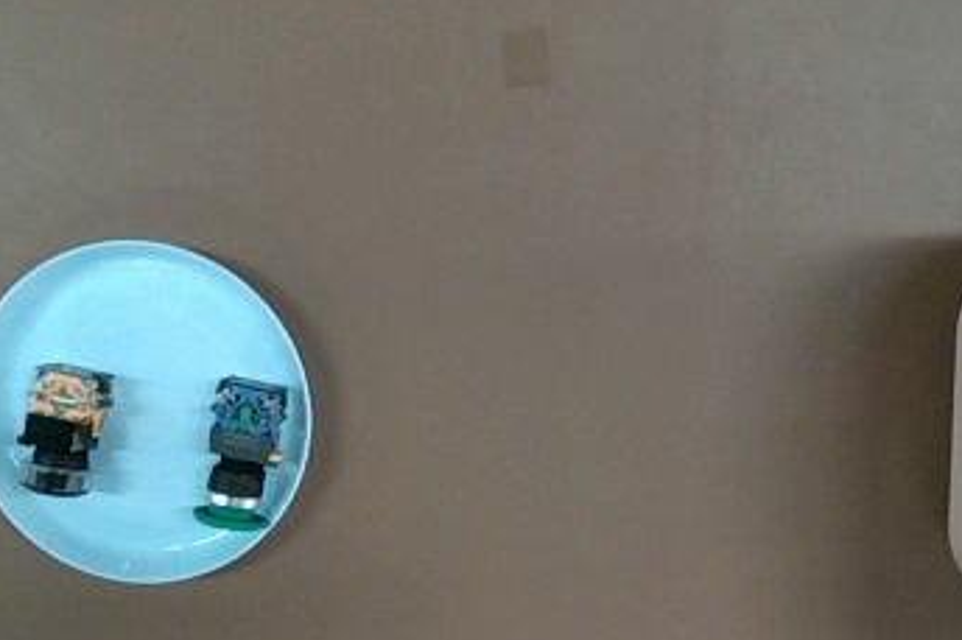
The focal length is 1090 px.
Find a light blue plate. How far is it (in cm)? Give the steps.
Location: (158, 317)
Edge pixels: (20, 529), (256, 294)
Size in pixels = sqrt((256 - 20)^2 + (529 - 294)^2) = 333 px
Real size ≈ 18.3 cm
Distance from the camera = focal length * real size / size in pixels = 1090 * 18.3 / 333 = 59.9 cm
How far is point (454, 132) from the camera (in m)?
0.56
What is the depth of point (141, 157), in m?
0.57
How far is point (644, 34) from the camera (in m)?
0.55
